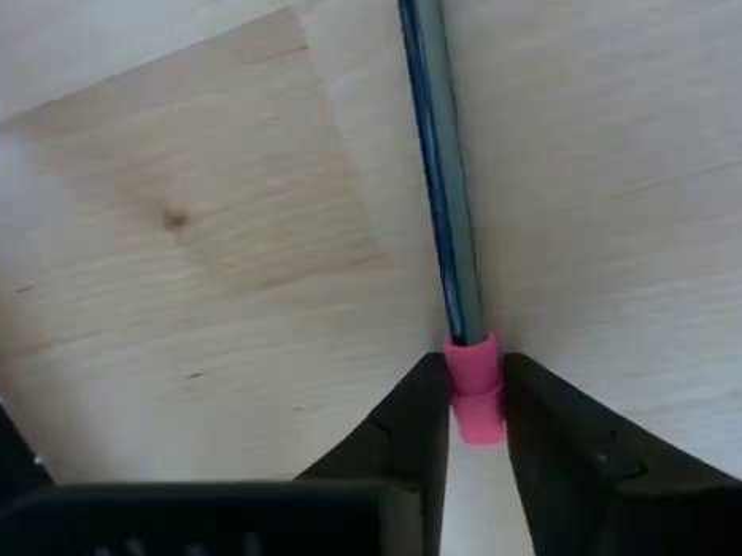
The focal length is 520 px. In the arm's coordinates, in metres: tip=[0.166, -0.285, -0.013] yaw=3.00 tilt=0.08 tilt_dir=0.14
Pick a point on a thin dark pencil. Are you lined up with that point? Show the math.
Thin dark pencil: pixel (439, 175)
Spot straight below the gripper: (471, 378)
Gap right in the image ~ -0.006 m
Gap up in the image ~ 0.045 m
Image right, in the arm's axes = (cos(yaw), sin(yaw)) = (cos(3.00), sin(3.00)) = (-0.990, 0.141)
Image up, in the arm's axes = (-sin(yaw), cos(yaw)) = (-0.141, -0.990)
Move = gap right * image right + gap up * image up = -0.006 * (-0.990, 0.141) + 0.045 * (-0.141, -0.990) = (0.000, -0.045) m
Goal = tip + move = (0.166, -0.285) + (0.000, -0.045) = (0.166, -0.330) m
Distance to move = sqrt(0.000**2 + (-0.045)**2) = 0.045 m
Lined up (within 0.02 m)? 0.045 >= 0.02, so no
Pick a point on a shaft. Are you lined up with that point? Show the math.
Shaft: pixel (450, 237)
Spot straight below the gripper: (471, 378)
Gap right in the image ~ -0.005 m
Gap up in the image ~ 0.034 m
Image right, in the arm's axes = (cos(yaw), sin(yaw)) = (cos(3.00), sin(3.00)) = (-0.990, 0.141)
Image up, in the arm's axes = (-sin(yaw), cos(yaw)) = (-0.141, -0.990)
Move = gap right * image right + gap up * image up = -0.005 * (-0.990, 0.141) + 0.034 * (-0.141, -0.990) = (0.000, -0.034) m
Goal = tip + move = (0.166, -0.285) + (0.000, -0.034) = (0.166, -0.319) m
Distance to move = sqrt(0.000**2 + (-0.034)**2) = 0.034 m
Lined up (within 0.02 m)? 0.034 >= 0.02, so no
